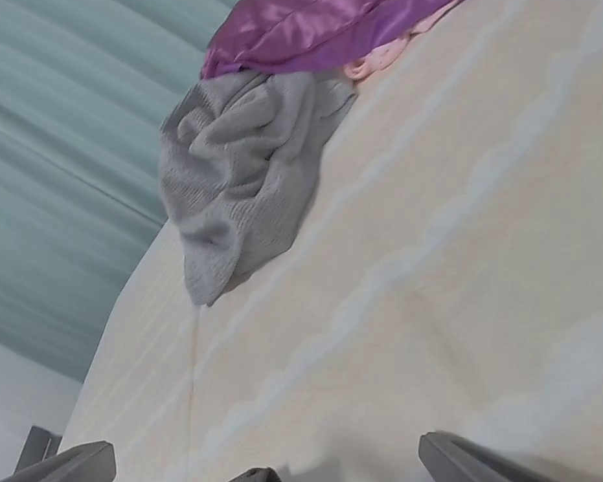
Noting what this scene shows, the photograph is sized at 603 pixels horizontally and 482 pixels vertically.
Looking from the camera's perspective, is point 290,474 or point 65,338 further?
point 65,338

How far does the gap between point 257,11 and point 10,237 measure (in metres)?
1.960

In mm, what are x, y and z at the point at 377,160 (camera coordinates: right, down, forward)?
(45, -48, 198)

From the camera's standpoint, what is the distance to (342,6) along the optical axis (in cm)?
26.6

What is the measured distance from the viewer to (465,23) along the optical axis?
20.2 centimetres

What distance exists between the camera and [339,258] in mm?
173

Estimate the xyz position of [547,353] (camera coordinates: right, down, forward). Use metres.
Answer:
(0.064, 0.027, 0.074)

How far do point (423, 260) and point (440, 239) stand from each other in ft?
0.035

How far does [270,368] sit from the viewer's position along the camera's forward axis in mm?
166

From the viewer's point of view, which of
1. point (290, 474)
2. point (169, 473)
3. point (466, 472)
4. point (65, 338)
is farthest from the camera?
point (65, 338)

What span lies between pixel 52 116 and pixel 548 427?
1764mm

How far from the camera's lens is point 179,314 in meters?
0.363

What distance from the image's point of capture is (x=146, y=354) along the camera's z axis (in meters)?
0.395

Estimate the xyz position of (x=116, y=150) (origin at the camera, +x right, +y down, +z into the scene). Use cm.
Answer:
(-82.7, -43.3, 137.8)

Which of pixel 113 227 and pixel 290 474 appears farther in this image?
pixel 113 227

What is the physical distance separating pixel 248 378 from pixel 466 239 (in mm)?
132

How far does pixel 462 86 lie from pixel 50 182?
1.793 m

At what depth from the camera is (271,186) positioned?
0.228m

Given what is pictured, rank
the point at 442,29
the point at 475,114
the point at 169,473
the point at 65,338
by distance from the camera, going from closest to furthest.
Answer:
the point at 475,114, the point at 169,473, the point at 442,29, the point at 65,338

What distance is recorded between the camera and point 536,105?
0.120m

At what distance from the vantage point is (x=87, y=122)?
1287 millimetres

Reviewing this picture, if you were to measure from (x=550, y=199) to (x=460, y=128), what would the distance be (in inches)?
2.69

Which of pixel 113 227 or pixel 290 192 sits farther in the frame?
pixel 113 227
